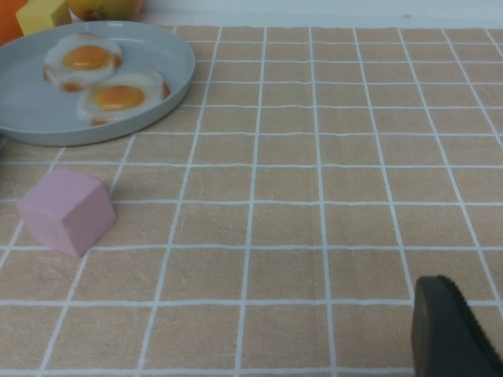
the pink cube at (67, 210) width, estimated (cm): 5.4
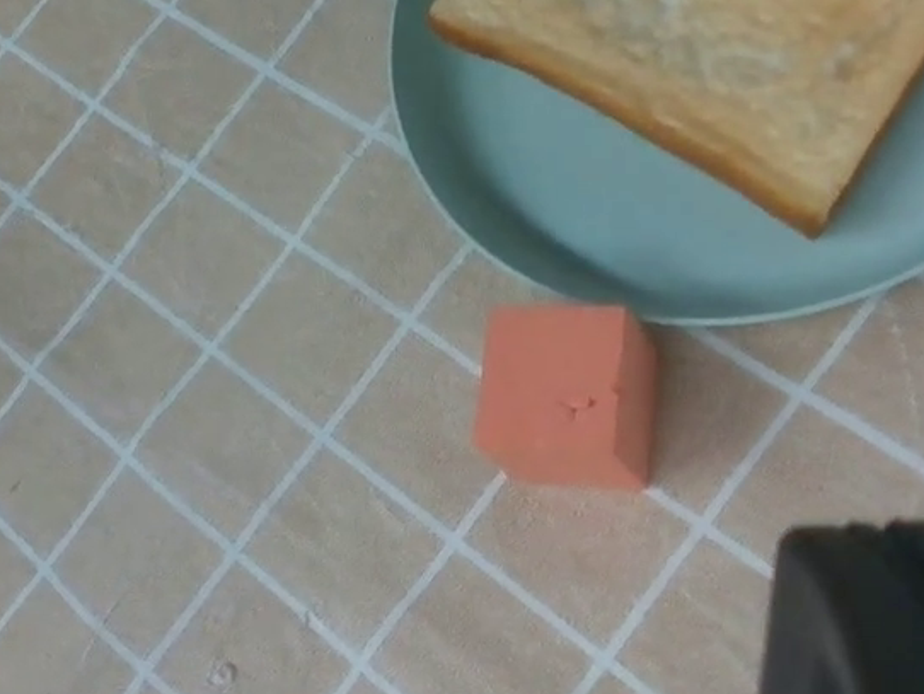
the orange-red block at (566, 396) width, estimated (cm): 4.4
